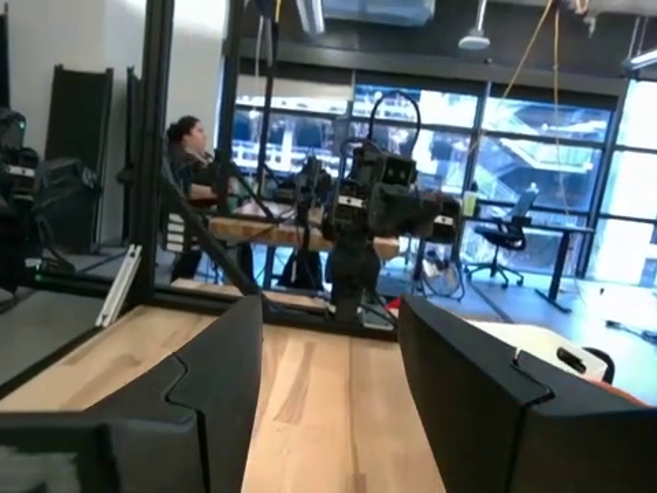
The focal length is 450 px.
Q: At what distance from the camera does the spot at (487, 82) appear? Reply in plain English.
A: The spot at (487, 82) sits 4.59 m from the camera.
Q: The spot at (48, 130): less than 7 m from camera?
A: yes
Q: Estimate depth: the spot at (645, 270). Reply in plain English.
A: The spot at (645, 270) sits 4.86 m from the camera.
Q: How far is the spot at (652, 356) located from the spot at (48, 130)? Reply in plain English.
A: The direct distance between the spot at (652, 356) and the spot at (48, 130) works out to 5.10 m.
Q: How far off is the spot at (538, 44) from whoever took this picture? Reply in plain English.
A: From the viewpoint of this photo, the spot at (538, 44) is 4.52 m away.
